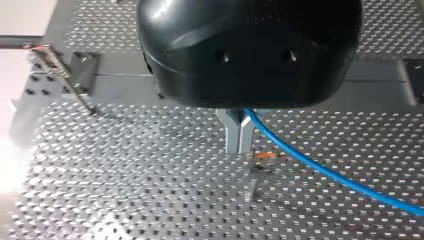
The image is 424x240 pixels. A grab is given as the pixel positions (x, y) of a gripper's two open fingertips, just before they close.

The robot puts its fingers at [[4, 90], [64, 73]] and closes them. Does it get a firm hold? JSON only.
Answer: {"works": false, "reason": "misses"}

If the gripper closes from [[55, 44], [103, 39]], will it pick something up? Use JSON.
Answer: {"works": false, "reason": "misses"}

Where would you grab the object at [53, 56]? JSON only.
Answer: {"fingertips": [[25, 64], [74, 58]]}

